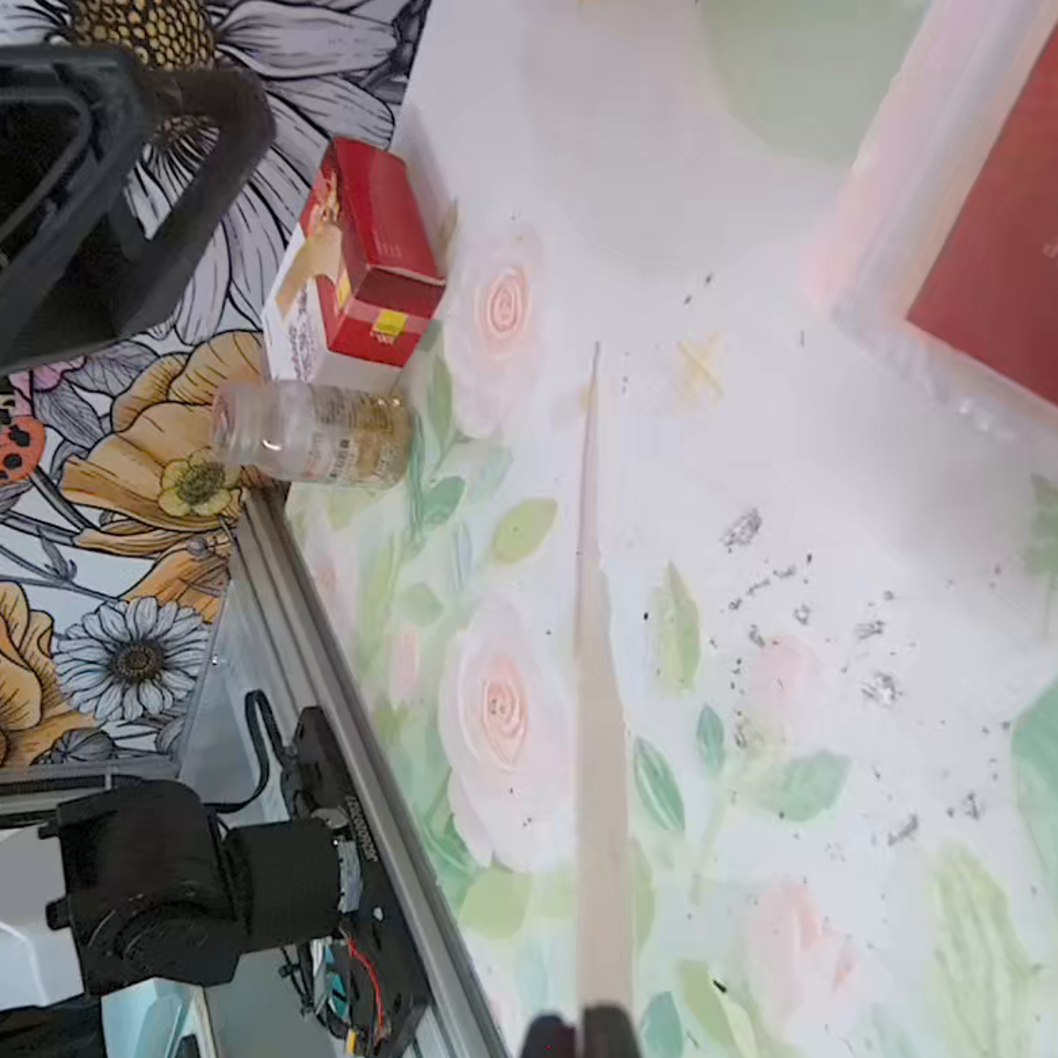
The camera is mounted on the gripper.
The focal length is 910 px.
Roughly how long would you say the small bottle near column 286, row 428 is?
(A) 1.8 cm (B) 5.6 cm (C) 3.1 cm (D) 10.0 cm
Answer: (D)
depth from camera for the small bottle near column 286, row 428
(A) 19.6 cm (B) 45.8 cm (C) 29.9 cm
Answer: (B)
